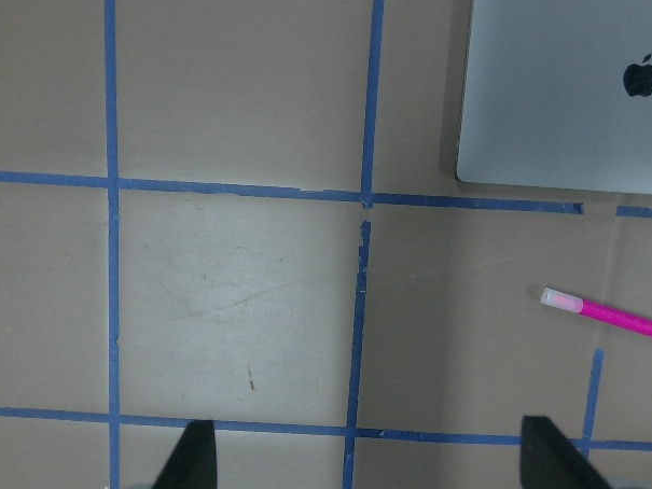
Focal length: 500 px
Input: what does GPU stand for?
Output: graphics processing unit
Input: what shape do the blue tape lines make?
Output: They cross to form a grid of rough rectangles.
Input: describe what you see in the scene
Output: A flat, dull grey-beige surface is marked off with strips of blue tape. A silver laptop with a dark Apple logo is partly in view at the top right, and a bright pink pen-like stick with a pale end lies below it. Two dark, blurry gripper fingers show at the bottom edge.
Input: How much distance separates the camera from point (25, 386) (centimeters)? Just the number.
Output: 50.2
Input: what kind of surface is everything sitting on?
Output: a flat grey-beige surface marked with blue tape
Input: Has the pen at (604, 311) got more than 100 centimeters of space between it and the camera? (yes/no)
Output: No.
